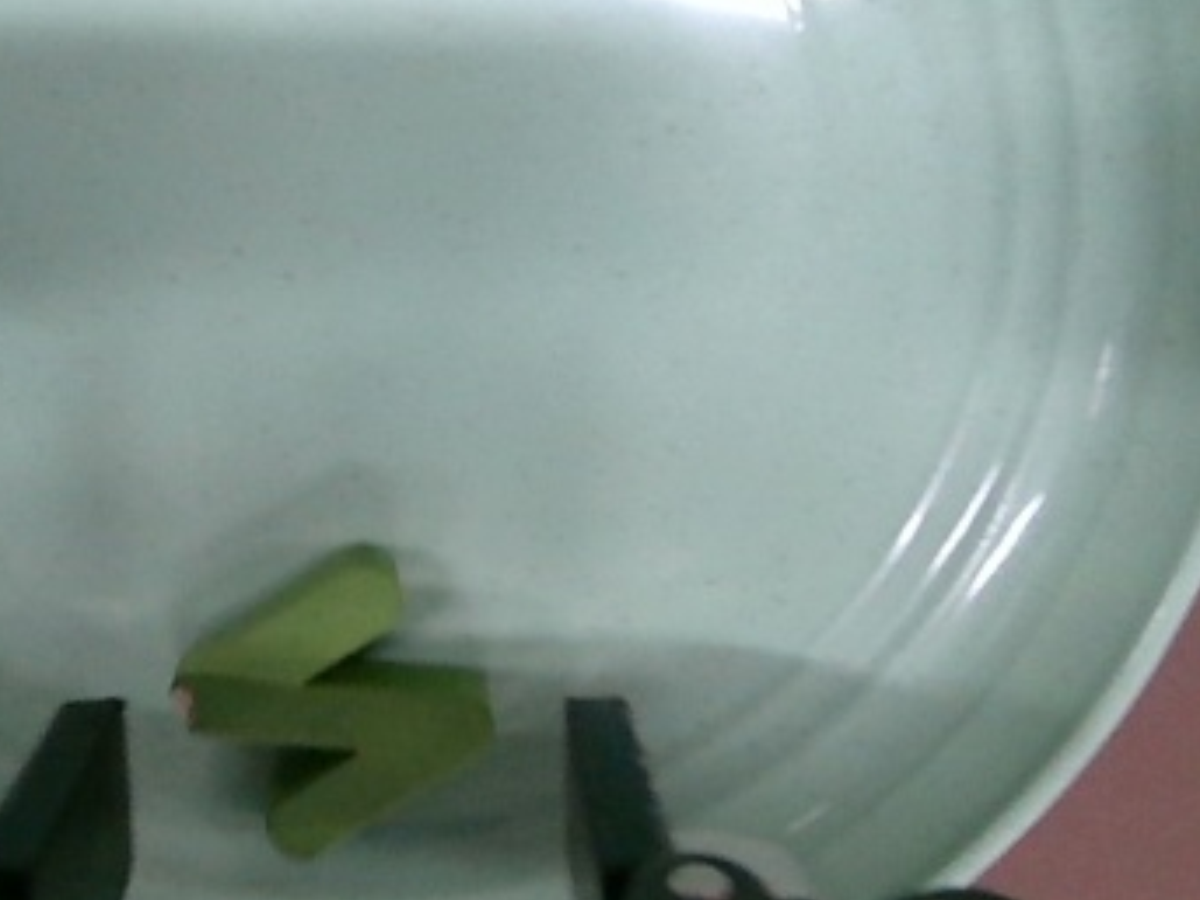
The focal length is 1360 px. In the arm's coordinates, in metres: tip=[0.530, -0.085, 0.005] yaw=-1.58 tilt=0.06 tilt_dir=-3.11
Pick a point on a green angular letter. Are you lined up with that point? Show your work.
Green angular letter: at (341, 698)
Spot straight below the gripper: (342, 764)
Error right in the picture ≈ 0.000 m
Error up in the picture ≈ 0.009 m
Picture right, in the arm's axes = (cos(yaw), sin(yaw)) = (cos(-1.58), sin(-1.58)) = (-0.009, -1.000)
Picture up, in the arm's axes = (-sin(yaw), cos(yaw)) = (1.000, -0.009)
Move = error right * picture right + error up * picture up = 0.000 * (-0.009, -1.000) + 0.009 * (1.000, -0.009) = (0.009, 0.000) m
Target = tip + move = (0.530, -0.085) + (0.009, 0.000) = (0.539, -0.085) m
Length of the move = sqrt(0.009^2 + 0.000^2) = 0.009 m
Lined up (within 0.02 m)? 0.009 < 0.02, so yes
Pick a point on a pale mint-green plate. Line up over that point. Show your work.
Pale mint-green plate: at (355, 127)
Spot straight below the gripper: (342, 764)
Error right in the picture ≈ 0.003 m
Error up in the picture ≈ 0.076 m
Picture right, in the arm's axes = (cos(yaw), sin(yaw)) = (cos(-1.58), sin(-1.58)) = (-0.009, -1.000)
Picture up, in the arm's axes = (-sin(yaw), cos(yaw)) = (1.000, -0.009)
Move = error right * picture right + error up * picture up = 0.003 * (-0.009, -1.000) + 0.076 * (1.000, -0.009) = (0.076, -0.004) m
Target = tip + move = (0.530, -0.085) + (0.076, -0.004) = (0.606, -0.089) m
Length of the move = sqrt(0.076^2 + (-0.004)^2) = 0.076 m
Already lined up (within 0.02 m)? 0.076 >= 0.02, so no
